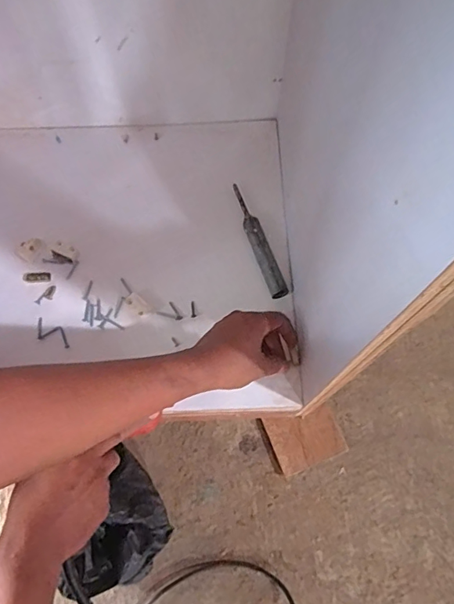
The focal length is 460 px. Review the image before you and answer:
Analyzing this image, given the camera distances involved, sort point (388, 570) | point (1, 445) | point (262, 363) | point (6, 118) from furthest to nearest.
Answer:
point (6, 118) → point (388, 570) → point (262, 363) → point (1, 445)

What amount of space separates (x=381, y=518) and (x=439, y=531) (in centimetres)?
8.4

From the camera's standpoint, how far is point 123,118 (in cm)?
72.8

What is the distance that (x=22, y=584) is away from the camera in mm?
372

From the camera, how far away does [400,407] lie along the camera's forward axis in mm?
696

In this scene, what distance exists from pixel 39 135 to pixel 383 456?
73.6 centimetres

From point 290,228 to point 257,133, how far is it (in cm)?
17.5

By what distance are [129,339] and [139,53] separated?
0.396 meters

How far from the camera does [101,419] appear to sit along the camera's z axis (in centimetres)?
39.3

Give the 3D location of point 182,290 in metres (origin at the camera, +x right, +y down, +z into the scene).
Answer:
(-0.063, -0.017, 0.640)

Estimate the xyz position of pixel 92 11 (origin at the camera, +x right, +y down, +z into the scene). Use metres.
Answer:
(-0.170, -0.368, 0.577)

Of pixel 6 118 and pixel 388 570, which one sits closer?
pixel 388 570

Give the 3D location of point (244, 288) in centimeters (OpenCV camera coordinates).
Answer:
(2.4, -1.9, 63.0)

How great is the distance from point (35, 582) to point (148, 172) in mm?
547

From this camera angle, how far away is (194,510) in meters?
0.645

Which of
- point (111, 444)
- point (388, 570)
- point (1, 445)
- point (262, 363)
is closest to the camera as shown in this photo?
point (1, 445)

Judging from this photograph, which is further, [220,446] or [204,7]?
[220,446]

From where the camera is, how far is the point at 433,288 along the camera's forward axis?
0.230 meters

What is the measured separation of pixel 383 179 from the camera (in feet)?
2.121

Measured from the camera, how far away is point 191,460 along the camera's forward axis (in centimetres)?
66.4

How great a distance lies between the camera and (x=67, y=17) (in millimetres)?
578

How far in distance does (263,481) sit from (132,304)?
1.039 ft

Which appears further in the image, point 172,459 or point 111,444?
point 172,459
